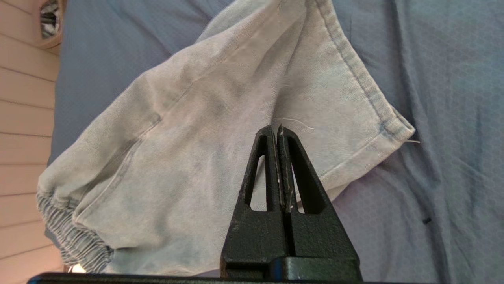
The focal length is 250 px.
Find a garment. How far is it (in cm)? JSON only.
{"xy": [139, 187], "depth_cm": 36.2}
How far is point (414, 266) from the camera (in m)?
0.274
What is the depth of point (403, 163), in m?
0.288
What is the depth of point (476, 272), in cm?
25.0
